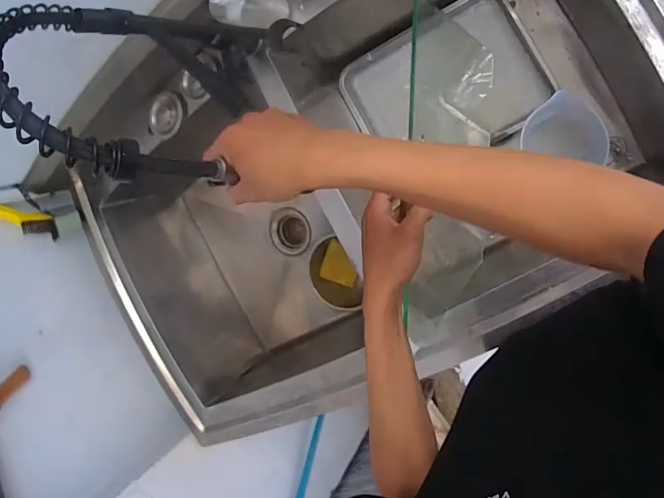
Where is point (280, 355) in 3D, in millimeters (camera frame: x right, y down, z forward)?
(-144, 281, 1159)

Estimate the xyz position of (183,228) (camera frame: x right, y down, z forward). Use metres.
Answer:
(-0.396, -0.047, 1.132)

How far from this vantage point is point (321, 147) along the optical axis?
319mm

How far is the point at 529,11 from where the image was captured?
0.752m

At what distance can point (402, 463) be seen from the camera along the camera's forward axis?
41.9 centimetres

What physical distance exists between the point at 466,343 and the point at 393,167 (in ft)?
1.569

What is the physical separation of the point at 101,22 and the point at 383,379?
1.563ft

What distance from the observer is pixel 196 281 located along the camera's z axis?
3.574ft

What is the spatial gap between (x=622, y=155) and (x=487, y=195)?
0.702 m

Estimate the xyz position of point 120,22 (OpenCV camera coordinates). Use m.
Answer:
(-0.251, -0.237, 0.410)

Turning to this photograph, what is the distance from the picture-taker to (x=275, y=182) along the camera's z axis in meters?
0.343

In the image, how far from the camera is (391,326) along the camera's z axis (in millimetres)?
441

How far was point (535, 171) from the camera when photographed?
259mm

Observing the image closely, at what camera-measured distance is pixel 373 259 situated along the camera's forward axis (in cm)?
44.2

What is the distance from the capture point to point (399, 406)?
426mm
